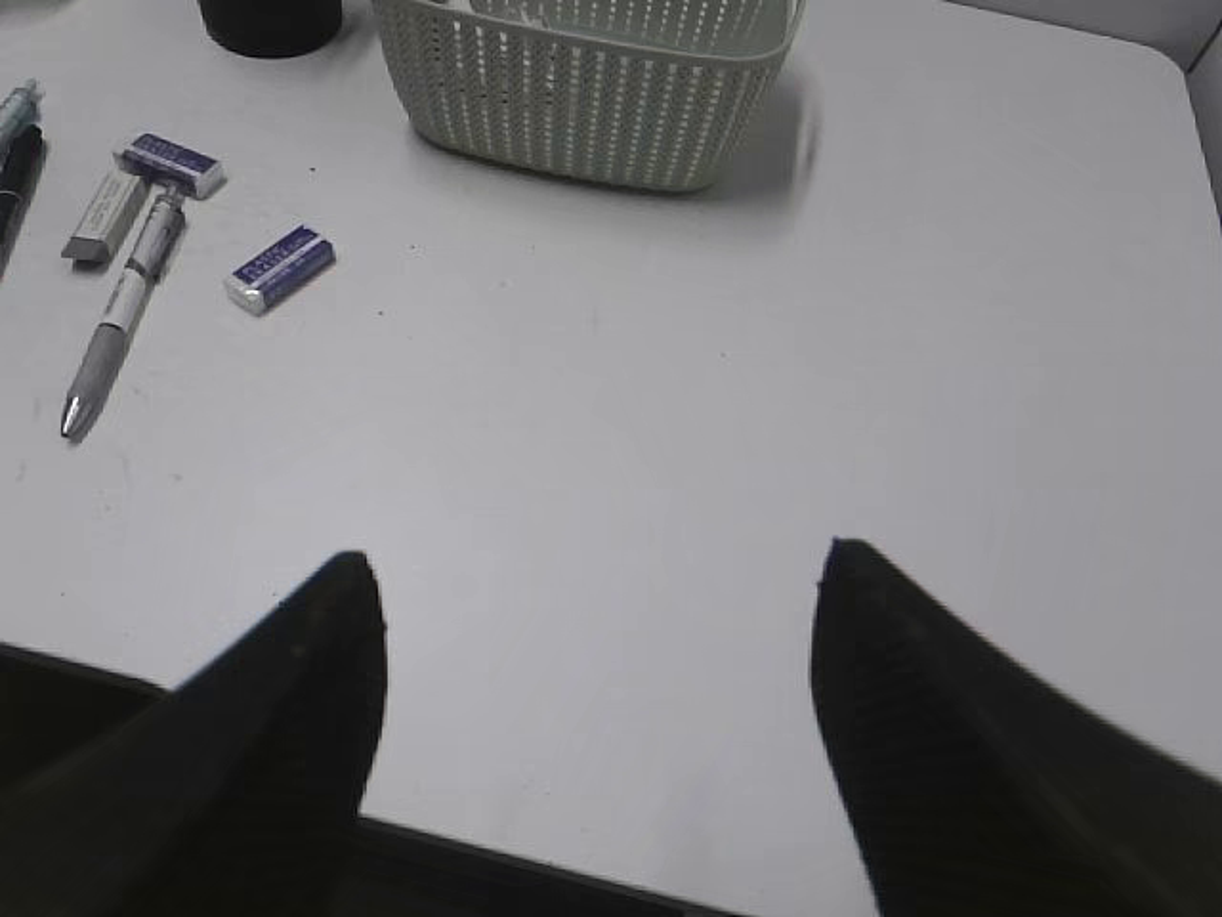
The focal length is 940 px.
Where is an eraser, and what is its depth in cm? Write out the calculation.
Pixel: (279, 268)
Endpoints: (235, 302), (325, 239)
Apparent size = √((325 - 235)² + (302 - 239)²) = 110 px
Actual size ≈ 5.0 cm
Distance = focal length · actual size / apparent size = 940 · 5.0 / 110 = 42.7 cm
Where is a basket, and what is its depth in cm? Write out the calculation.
Pixel: (583, 79)
Endpoints: (398, 96), (764, 96)
Apparent size = 764 - 398 = 366 px
Actual size ≈ 18.3 cm
Distance = focal length · actual size / apparent size = 940 · 18.3 / 366 = 47.0 cm
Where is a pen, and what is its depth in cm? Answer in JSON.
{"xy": [125, 325], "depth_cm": 40.8}
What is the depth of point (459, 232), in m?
0.47
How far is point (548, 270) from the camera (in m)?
0.46
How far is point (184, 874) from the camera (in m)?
0.07
